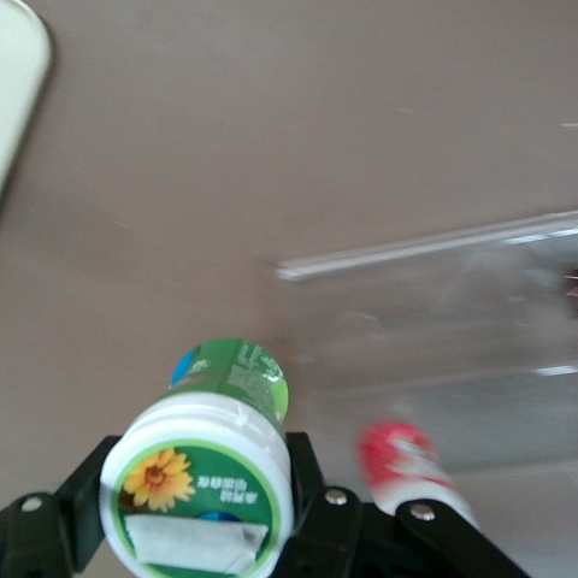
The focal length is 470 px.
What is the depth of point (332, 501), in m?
0.102
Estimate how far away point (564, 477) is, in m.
0.429
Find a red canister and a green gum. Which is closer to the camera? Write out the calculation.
Red canister: at (405, 464), depth ≈ 29.1 cm
Green gum: at (205, 464), depth ≈ 11.8 cm
Comparison: 11.8 < 29.1
Closer to the camera: green gum
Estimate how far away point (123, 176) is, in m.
0.393
